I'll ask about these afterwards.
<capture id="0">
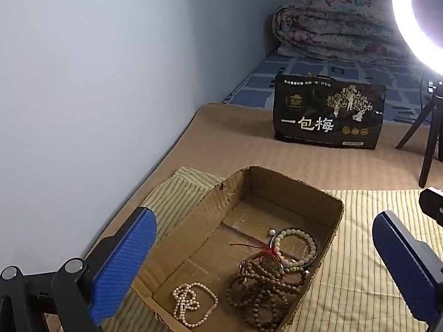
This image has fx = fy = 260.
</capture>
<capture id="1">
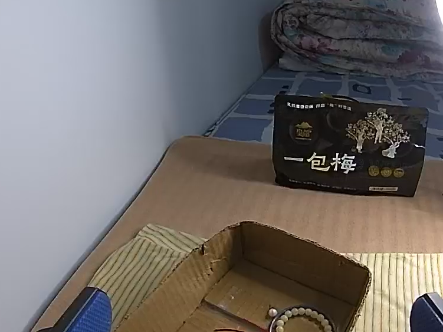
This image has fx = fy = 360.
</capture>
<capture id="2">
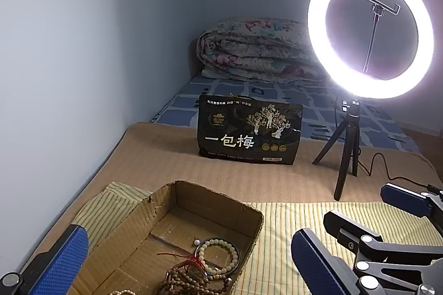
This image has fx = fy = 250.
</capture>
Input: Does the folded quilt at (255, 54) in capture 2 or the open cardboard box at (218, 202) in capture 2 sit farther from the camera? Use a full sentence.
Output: Of the two, the folded quilt at (255, 54) in capture 2 and the open cardboard box at (218, 202) in capture 2, the farther is the folded quilt.
